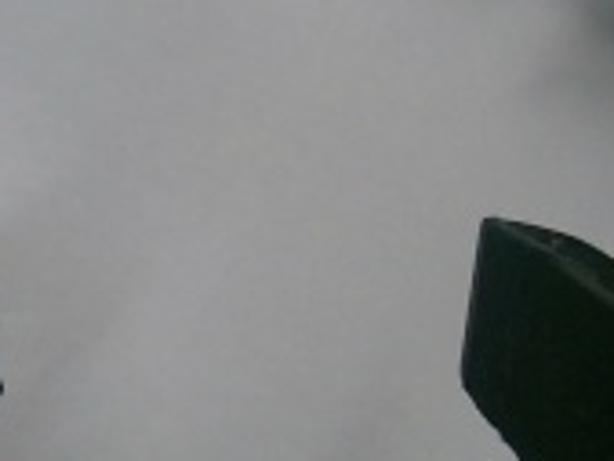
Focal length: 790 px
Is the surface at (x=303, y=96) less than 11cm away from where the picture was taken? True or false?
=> false
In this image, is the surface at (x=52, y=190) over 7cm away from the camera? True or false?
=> true
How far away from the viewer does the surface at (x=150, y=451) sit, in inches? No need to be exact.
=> Looks like 6in.
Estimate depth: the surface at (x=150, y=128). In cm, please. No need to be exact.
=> Its depth is about 20cm.
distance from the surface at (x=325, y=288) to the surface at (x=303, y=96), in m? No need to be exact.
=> I get 0.06m.
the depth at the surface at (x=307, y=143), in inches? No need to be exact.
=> Estimated at 9in.
